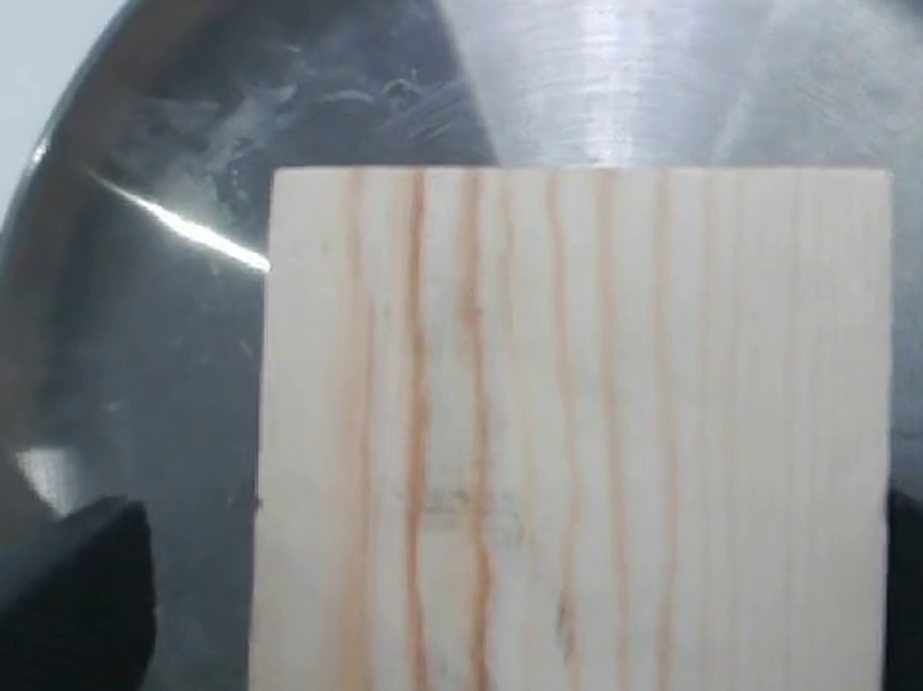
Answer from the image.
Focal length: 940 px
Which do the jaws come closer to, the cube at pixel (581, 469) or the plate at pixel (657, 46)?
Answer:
It's the cube.
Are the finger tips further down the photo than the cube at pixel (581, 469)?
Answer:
Yes.
